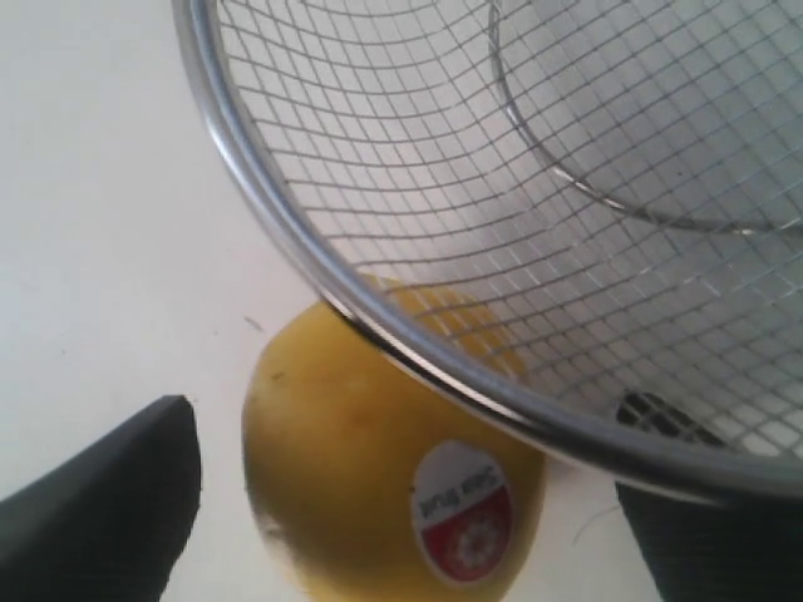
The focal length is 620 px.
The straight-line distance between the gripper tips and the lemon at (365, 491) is 3.1cm.
